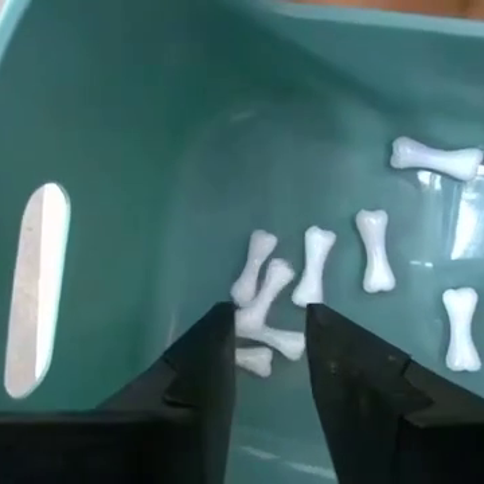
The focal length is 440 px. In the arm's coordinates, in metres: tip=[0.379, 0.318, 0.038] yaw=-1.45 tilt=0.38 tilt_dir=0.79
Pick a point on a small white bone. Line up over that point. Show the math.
Small white bone: at (262, 241)
Spot straight below the gripper: (288, 300)
Offset right in the picture ≈ -0.008 m
Offset up in the picture ≈ 0.019 m
Picture right, in the arm's axes = (cos(yaw), sin(yaw)) = (cos(-1.45), sin(-1.45)) = (0.121, -0.993)
Picture up, in the arm's axes = (-sin(yaw), cos(yaw)) = (0.993, 0.121)
Move = offset right × picture right + offset up × picture up = -0.008 × (0.121, -0.993) + 0.019 × (0.993, 0.121) = (0.018, 0.010) m
Goal = tip + move = (0.379, 0.318) + (0.018, 0.010) = (0.397, 0.328) m
Distance to move = √(0.018² + 0.010²) = 0.021 m
Lined up already (within 0.02 m)? 0.021 ≥ 0.02, so no
